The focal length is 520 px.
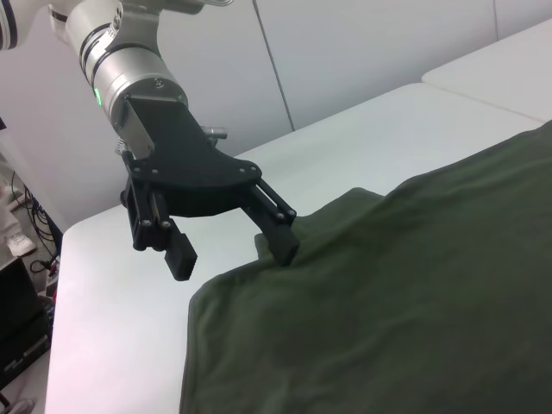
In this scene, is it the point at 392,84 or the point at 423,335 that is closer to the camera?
the point at 423,335

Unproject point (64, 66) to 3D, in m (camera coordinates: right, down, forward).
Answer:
(-0.294, -0.192, 0.715)

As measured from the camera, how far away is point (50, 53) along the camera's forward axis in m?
0.703

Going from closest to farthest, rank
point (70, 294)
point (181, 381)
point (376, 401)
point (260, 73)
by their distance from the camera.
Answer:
point (376, 401) → point (181, 381) → point (70, 294) → point (260, 73)

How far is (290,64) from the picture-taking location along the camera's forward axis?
2.694 feet

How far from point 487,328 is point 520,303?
0.109 ft

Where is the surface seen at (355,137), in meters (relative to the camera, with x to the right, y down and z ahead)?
(0.104, -0.099, 0.728)

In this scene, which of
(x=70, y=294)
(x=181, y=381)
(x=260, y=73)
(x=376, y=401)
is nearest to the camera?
(x=376, y=401)

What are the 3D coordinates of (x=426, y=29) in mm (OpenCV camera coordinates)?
(237, -292, 858)

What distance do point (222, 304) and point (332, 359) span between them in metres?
0.133

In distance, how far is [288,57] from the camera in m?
0.816

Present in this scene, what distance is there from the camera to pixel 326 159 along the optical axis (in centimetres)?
69.6

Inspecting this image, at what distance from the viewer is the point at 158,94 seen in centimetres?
36.9

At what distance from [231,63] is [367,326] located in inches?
20.38

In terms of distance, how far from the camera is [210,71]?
0.792 m

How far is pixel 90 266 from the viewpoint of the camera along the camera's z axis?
635 mm

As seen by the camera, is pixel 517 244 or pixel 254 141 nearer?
pixel 517 244

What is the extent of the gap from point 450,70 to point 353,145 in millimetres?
250

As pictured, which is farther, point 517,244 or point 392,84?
point 392,84

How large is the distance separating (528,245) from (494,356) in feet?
0.397

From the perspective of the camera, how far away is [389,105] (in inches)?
31.08

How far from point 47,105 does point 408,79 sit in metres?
0.566

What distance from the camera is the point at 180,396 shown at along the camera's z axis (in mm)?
407
